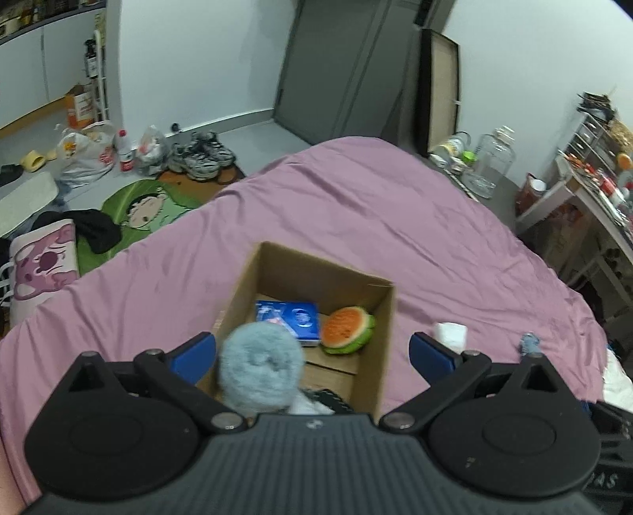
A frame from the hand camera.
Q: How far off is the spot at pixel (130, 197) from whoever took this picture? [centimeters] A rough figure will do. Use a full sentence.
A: The camera sees the spot at pixel (130, 197) at a depth of 98 cm.
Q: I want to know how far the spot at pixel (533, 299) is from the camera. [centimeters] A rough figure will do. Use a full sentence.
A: Seen from the camera, the spot at pixel (533, 299) lies at a depth of 47 cm.
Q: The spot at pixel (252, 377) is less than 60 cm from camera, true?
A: Yes
